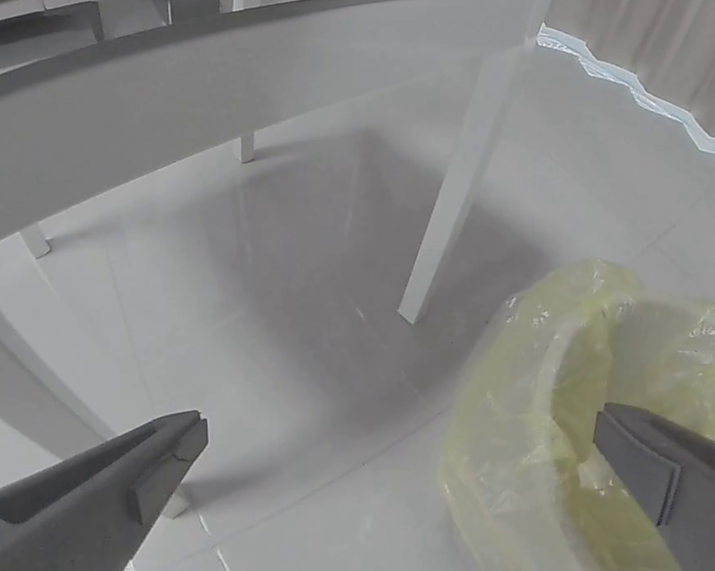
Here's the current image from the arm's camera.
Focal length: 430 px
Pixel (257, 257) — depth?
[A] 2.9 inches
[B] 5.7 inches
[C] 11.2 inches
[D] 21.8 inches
[D] 21.8 inches

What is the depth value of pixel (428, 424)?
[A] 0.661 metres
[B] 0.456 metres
[B] 0.456 metres

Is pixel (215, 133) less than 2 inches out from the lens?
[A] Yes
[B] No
[B] No

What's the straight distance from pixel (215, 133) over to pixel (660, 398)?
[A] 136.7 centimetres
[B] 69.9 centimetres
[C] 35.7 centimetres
[C] 35.7 centimetres

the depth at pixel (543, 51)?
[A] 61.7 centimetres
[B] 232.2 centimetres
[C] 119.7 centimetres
[C] 119.7 centimetres

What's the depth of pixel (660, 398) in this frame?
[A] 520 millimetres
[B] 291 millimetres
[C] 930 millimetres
[B] 291 millimetres

